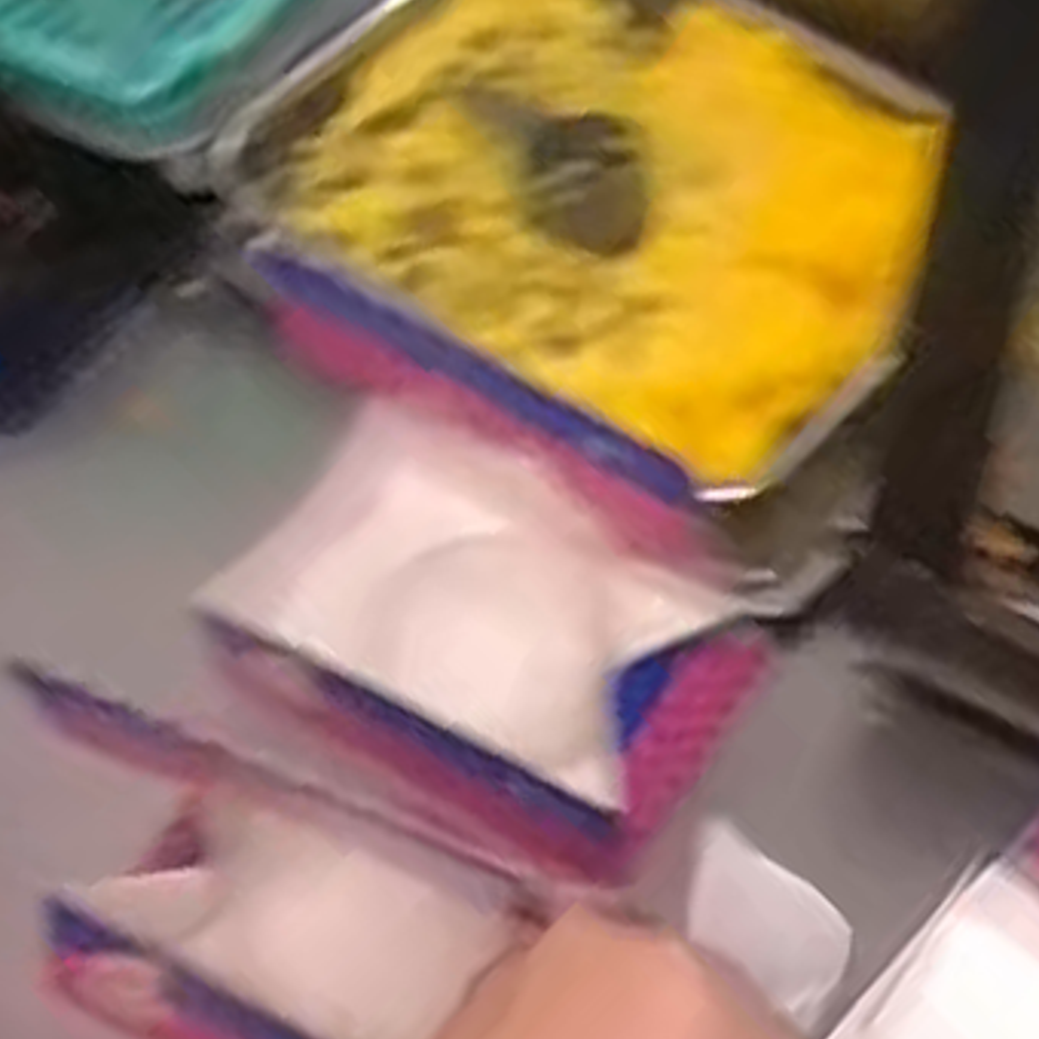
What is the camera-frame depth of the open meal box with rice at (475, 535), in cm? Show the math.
Edges: (270, 319), (770, 642)
True span across the view ≈ 21.1 cm
Apparent span = √((770 − 270)² + (642 − 319)²) = 595 px
Focal length ≈ 1960 px
Depth = focal length × true span ÷ apparent span = 1960 × 21.1 ÷ 595 = 69.5 cm
